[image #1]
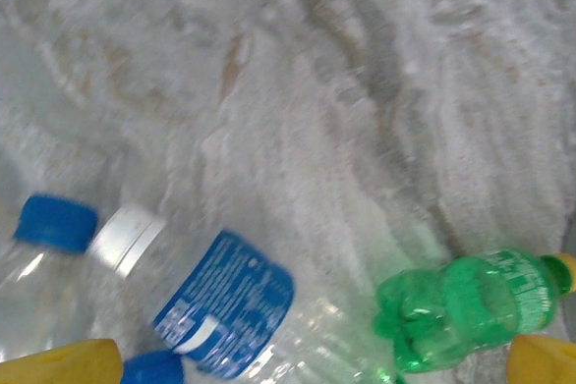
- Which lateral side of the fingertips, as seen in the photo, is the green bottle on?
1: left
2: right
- 2
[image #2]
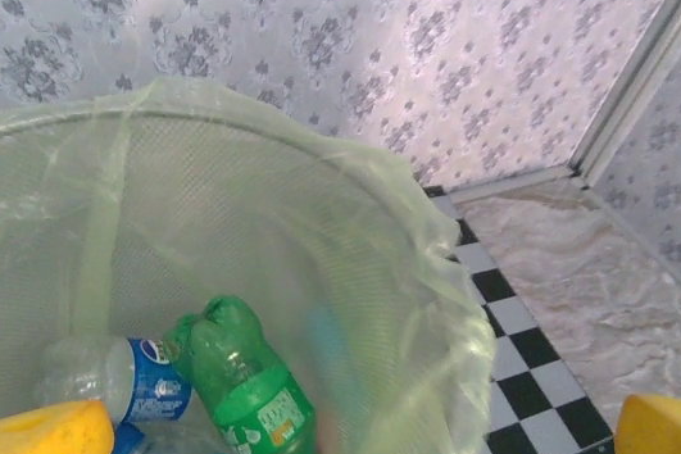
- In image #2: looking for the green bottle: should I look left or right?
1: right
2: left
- 2
